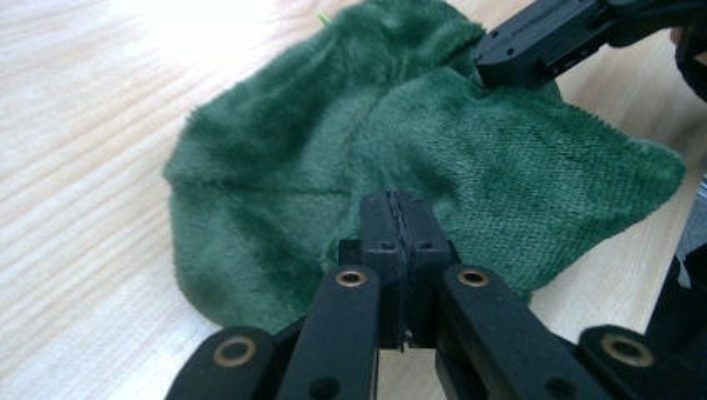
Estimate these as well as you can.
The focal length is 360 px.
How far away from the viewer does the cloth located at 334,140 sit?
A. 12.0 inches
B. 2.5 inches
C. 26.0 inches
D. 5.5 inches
D
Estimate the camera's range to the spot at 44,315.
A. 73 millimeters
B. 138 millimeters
B
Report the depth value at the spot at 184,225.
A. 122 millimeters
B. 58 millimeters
A
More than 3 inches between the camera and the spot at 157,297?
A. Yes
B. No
A
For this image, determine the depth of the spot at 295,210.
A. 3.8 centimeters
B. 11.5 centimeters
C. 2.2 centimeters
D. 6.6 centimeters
B
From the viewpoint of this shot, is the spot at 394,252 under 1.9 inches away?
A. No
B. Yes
A
